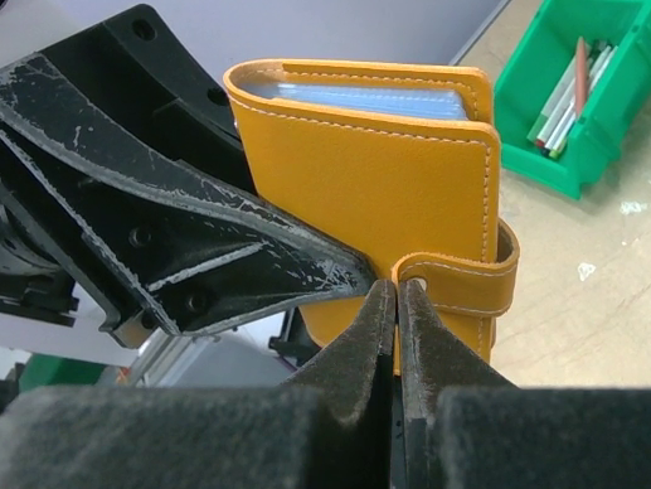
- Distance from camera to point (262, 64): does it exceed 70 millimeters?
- yes
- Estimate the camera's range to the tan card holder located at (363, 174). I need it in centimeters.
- 13.8 centimeters
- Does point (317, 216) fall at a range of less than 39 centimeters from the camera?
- yes
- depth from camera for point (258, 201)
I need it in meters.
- 0.166 meters
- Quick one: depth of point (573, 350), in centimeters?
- 46.3 centimeters
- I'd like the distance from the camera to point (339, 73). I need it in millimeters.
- 142 millimeters
